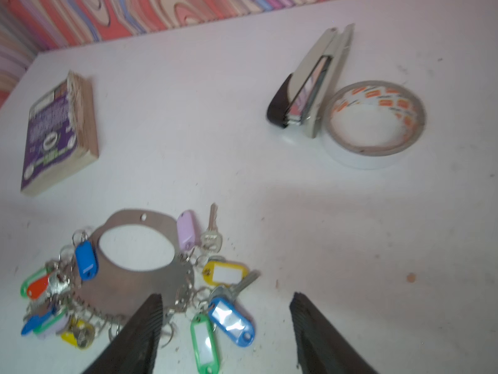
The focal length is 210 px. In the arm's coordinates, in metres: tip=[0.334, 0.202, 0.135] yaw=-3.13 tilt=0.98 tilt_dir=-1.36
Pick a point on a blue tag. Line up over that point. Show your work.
Blue tag: at (87, 264)
Going straight down, the gripper lands at: (259, 304)
Offset right in the picture: about -0.205 m
Offset up in the picture: about 0.043 m
Picture right, in the arm's axes = (cos(yaw), sin(yaw)) = (cos(-3.13), sin(-3.13)) = (-1.000, -0.012)
Picture up, in the arm's axes = (-sin(yaw), cos(yaw)) = (0.012, -1.000)
Move = offset right * picture right + offset up * picture up = -0.205 * (-1.000, -0.012) + 0.043 * (0.012, -1.000) = (0.206, -0.041) m
Goal = tip + move = (0.334, 0.202) + (0.206, -0.041) = (0.540, 0.161) m
Distance to move = sqrt(0.206^2 + (-0.041)^2) = 0.210 m
Lined up to begin with (within 0.02 m)? 0.210 >= 0.02, so no
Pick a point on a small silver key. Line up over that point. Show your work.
Small silver key: at (212, 239)
Going straight down, the gripper lands at: (259, 304)
Offset right in the picture: about -0.047 m
Offset up in the picture: about 0.061 m
Picture right, in the arm's axes = (cos(yaw), sin(yaw)) = (cos(-3.13), sin(-3.13)) = (-1.000, -0.012)
Picture up, in the arm's axes = (-sin(yaw), cos(yaw)) = (0.012, -1.000)
Move = offset right * picture right + offset up * picture up = -0.047 * (-1.000, -0.012) + 0.061 * (0.012, -1.000) = (0.048, -0.060) m
Goal = tip + move = (0.334, 0.202) + (0.048, -0.060) = (0.382, 0.142) m
Distance to move = sqrt(0.048^2 + (-0.060)^2) = 0.077 m
Lined up to begin with (within 0.02 m)? 0.077 >= 0.02, so no
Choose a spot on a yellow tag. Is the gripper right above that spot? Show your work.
Yellow tag: at (220, 273)
Going straight down, the gripper lands at: (259, 304)
Offset right in the picture: about -0.037 m
Offset up in the picture: about 0.026 m
Picture right, in the arm's axes = (cos(yaw), sin(yaw)) = (cos(-3.13), sin(-3.13)) = (-1.000, -0.012)
Picture up, in the arm's axes = (-sin(yaw), cos(yaw)) = (0.012, -1.000)
Move = offset right * picture right + offset up * picture up = -0.037 * (-1.000, -0.012) + 0.026 * (0.012, -1.000) = (0.037, -0.026) m
Goal = tip + move = (0.334, 0.202) + (0.037, -0.026) = (0.371, 0.176) m
Distance to move = sqrt(0.037^2 + (-0.026)^2) = 0.045 m
Lined up (within 0.02 m)? 0.045 >= 0.02, so no
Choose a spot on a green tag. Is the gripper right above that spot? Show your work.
Green tag: at (201, 330)
Going straight down, the gripper lands at: (259, 304)
Offset right in the picture: about -0.056 m
Offset up in the picture: about -0.020 m
Picture right, in the arm's axes = (cos(yaw), sin(yaw)) = (cos(-3.13), sin(-3.13)) = (-1.000, -0.012)
Picture up, in the arm's axes = (-sin(yaw), cos(yaw)) = (0.012, -1.000)
Move = offset right * picture right + offset up * picture up = -0.056 * (-1.000, -0.012) + (-0.020) * (0.012, -1.000) = (0.056, 0.021) m
Goal = tip + move = (0.334, 0.202) + (0.056, 0.021) = (0.390, 0.223) m
Distance to move = sqrt(0.056^2 + 0.021^2) = 0.060 m
Lined up (within 0.02 m)? 0.060 >= 0.02, so no
